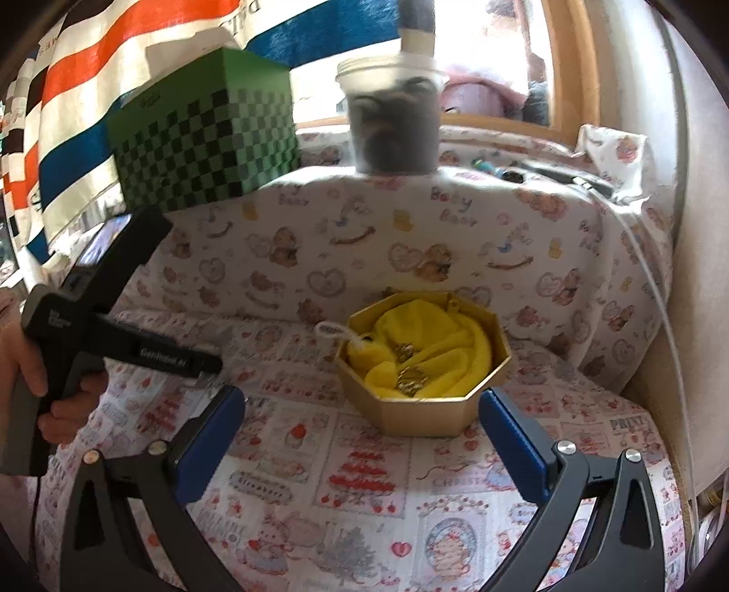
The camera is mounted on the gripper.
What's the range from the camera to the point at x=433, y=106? Approximately 18 cm
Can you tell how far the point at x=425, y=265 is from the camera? Approximately 23 cm
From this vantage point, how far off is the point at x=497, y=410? Approximately 9 cm
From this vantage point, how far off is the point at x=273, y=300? Approximately 28 cm
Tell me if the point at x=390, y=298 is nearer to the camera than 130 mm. Nope
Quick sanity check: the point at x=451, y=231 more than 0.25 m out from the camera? Nope
